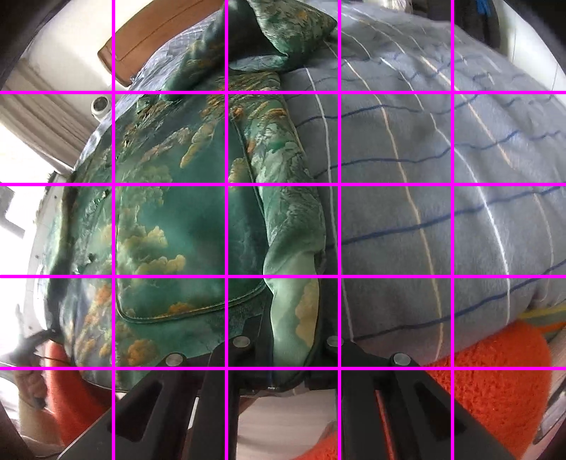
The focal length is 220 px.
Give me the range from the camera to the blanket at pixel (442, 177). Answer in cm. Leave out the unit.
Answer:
10.4
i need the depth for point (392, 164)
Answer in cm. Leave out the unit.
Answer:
11.5
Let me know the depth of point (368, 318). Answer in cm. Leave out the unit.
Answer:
8.7
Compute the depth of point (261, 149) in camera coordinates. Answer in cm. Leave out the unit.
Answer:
11.4
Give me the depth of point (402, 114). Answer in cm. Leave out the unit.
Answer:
12.7
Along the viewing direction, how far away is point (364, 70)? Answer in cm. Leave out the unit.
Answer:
15.6
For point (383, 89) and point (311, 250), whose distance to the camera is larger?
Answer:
point (383, 89)
